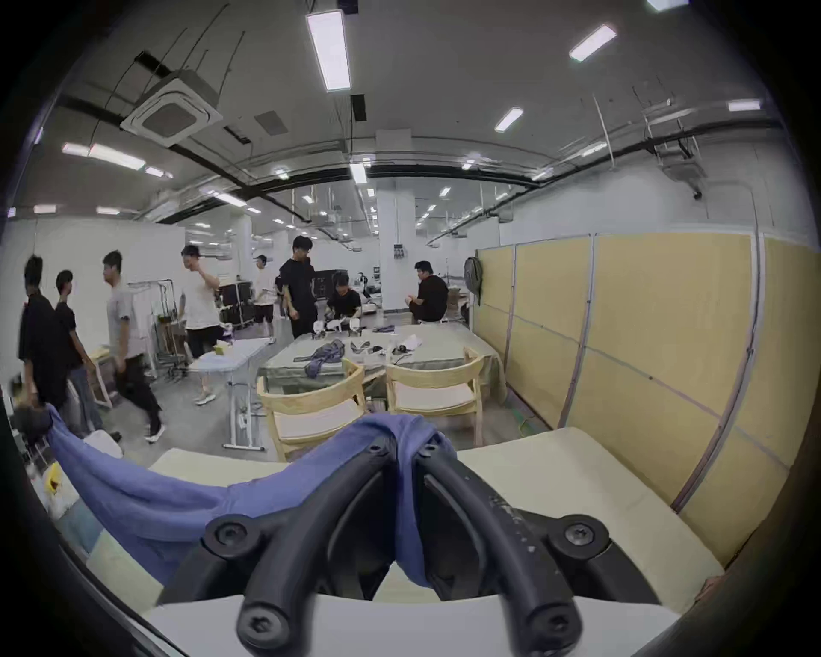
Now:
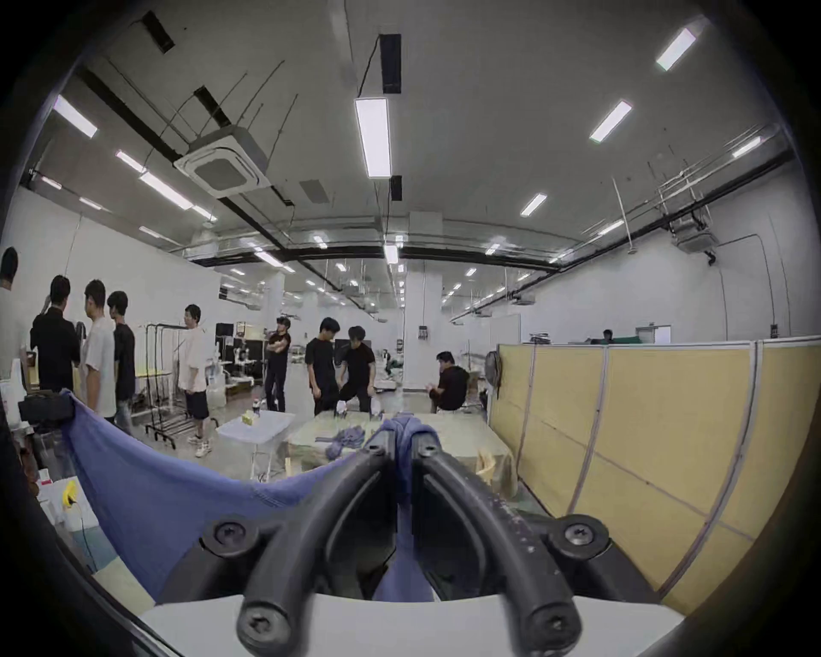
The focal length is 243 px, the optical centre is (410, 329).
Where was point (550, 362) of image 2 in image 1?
[533, 258]
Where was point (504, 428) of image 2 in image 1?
[489, 332]
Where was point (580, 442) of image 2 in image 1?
[571, 338]
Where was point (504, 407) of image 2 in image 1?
[487, 312]
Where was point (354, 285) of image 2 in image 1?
[323, 215]
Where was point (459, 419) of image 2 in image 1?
[441, 327]
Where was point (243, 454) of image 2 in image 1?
[228, 398]
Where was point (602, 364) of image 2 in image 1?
[589, 252]
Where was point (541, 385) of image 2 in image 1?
[525, 283]
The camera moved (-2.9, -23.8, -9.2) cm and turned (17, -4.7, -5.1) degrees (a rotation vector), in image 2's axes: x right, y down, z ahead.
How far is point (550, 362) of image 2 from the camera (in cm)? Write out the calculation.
In image 1: (533, 258)
Lens distortion: too large to triangulate
Depth ~ 186.6 cm
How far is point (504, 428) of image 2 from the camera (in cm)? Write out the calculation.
In image 1: (489, 332)
Lens distortion: too large to triangulate
Depth ~ 260.9 cm
